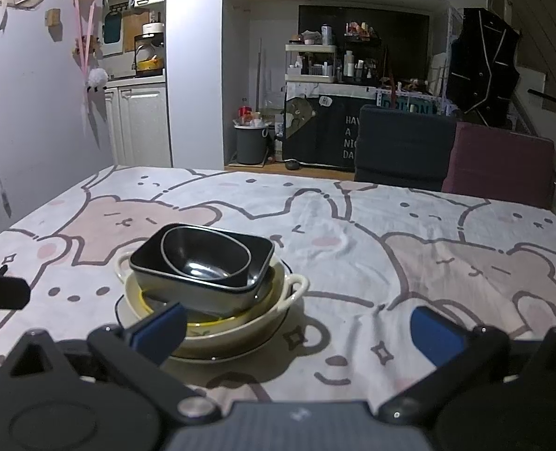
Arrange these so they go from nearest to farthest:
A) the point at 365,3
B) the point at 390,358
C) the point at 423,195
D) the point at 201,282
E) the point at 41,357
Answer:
1. the point at 41,357
2. the point at 201,282
3. the point at 390,358
4. the point at 423,195
5. the point at 365,3

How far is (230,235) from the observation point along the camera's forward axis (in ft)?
1.280

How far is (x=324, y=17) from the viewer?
7.216 feet

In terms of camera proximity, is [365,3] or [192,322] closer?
[192,322]

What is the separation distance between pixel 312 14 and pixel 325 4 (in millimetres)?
124

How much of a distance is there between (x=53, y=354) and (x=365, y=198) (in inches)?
27.44

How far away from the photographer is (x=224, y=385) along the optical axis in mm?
313

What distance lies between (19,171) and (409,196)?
114.2 cm

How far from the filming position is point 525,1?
143.9 cm

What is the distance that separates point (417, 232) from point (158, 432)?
0.605 metres

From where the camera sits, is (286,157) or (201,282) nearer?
(201,282)

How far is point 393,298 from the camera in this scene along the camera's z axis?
43.0cm

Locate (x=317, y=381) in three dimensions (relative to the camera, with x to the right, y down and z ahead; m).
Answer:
(0.038, 0.155, 0.319)

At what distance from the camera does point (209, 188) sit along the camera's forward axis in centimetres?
77.0

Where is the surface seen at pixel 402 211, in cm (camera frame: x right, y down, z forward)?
(24.8, -2.8, 66.7)

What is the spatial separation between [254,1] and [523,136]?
2.096 meters

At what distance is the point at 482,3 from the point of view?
152.7 cm

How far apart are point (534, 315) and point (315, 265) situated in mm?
332

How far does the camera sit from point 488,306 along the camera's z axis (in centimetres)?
40.3

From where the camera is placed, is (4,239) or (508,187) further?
(508,187)

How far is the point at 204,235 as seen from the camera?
395 mm

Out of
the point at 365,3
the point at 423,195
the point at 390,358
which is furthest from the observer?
the point at 365,3

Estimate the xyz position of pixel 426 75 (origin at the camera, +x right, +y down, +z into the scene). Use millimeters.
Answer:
(1074, -1110, 2214)
